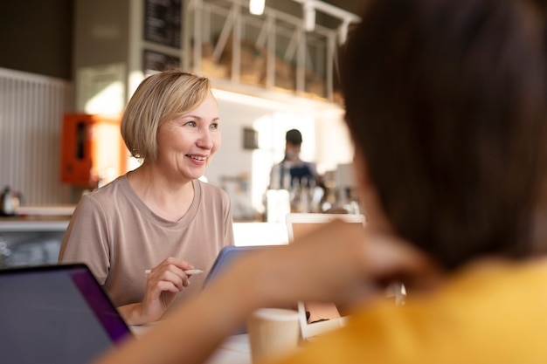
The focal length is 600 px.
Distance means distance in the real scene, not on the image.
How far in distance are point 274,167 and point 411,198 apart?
4.88 m

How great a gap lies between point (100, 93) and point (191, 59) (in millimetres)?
1244

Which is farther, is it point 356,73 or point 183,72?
point 183,72

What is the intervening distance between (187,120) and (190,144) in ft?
0.26

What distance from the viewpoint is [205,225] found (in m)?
1.96

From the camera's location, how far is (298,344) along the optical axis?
1.13m

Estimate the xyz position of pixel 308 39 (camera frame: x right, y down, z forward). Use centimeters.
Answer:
(53, -219, 920)

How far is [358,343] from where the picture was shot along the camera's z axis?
1.21 ft

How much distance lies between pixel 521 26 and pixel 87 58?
6.31 m

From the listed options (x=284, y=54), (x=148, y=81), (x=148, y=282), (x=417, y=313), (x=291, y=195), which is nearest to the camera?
(x=417, y=313)

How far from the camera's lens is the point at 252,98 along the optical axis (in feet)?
25.5

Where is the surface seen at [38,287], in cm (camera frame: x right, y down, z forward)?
(-33, 15, 84)

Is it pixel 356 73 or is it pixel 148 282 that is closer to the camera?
pixel 356 73

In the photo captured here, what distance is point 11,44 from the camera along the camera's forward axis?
6.54m

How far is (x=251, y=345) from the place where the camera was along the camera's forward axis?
107cm

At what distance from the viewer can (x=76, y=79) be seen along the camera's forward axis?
6.38 metres

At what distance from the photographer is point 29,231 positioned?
4.04 metres

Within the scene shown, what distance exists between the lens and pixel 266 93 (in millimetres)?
7664

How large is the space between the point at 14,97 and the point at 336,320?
20.1 ft

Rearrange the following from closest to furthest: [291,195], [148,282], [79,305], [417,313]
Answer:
[417,313] → [79,305] → [148,282] → [291,195]

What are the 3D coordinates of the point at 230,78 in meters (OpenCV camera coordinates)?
(-0.52, -1.24, 7.13)

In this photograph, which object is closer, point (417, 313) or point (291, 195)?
point (417, 313)

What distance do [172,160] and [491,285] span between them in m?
1.61
